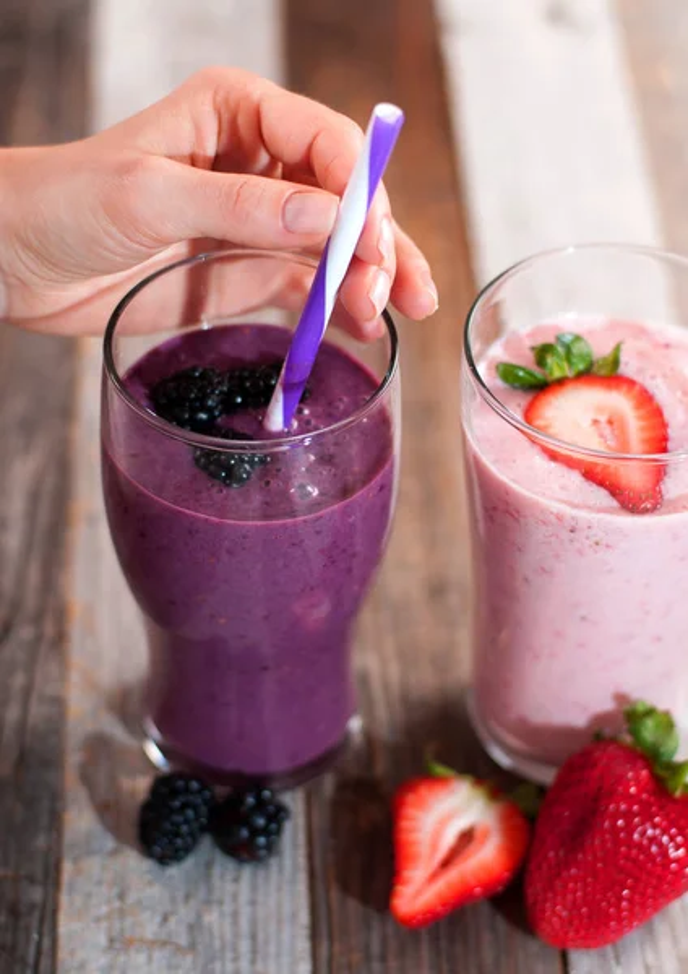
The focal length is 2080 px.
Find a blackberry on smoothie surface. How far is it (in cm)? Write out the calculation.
Position in the image: (192, 398)
Edge pixels: (153, 403), (226, 393)
Size in pixels = √((226 - 153)² + (403 - 393)²) = 74 px
Actual size ≈ 1.9 cm
Depth = focal length × actual size / size in pixels = 2080 × 1.9 / 74 = 53.4 cm
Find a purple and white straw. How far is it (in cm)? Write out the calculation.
Position in the image: (333, 263)
Edge pixels: (275, 432), (391, 107)
Size in pixels = √((391 - 275)² + (432 - 107)²) = 345 px
Actual size ≈ 8.2 cm
Depth = focal length × actual size / size in pixels = 2080 × 8.2 / 345 = 49.4 cm
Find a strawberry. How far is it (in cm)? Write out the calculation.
Position in the image: (451, 846)
Edge pixels: (401, 922), (490, 786)
Size in pixels = √((490 - 401)² + (922 - 786)²) = 163 px
Actual size ≈ 4.5 cm
Depth = focal length × actual size / size in pixels = 2080 × 4.5 / 163 = 57.4 cm
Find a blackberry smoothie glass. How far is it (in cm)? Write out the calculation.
Position in the image: (244, 513)
Edge pixels: (229, 250), (263, 781)
Size in pixels = √((263 - 229)² + (781 - 250)²) = 532 px
Actual size ≈ 14.4 cm
Depth = focal length × actual size / size in pixels = 2080 × 14.4 / 532 = 56.3 cm
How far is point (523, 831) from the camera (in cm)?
58.1
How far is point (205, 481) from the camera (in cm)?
53.7
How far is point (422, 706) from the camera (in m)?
0.637
